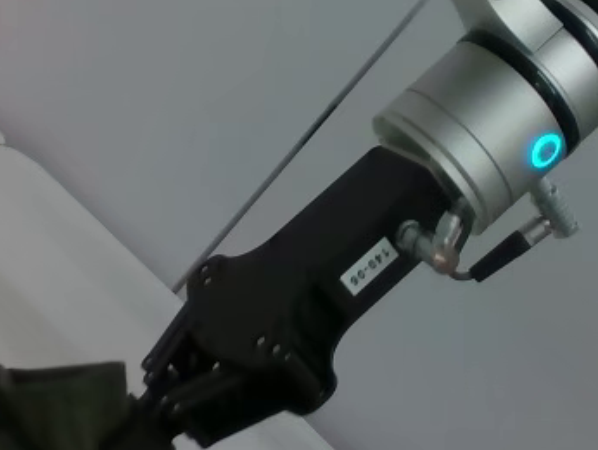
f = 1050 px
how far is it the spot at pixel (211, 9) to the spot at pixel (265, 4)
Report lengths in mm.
Measured in 3D, the distance from the spot at pixel (211, 9) to the spot at pixel (265, 4) is 45 millimeters.
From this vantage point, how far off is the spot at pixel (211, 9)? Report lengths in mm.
The distance between the lens and the spot at pixel (211, 9) is 850 millimeters.
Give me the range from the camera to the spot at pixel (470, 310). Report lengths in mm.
Looking through the camera, the spot at pixel (470, 310) is about 810 millimeters away.
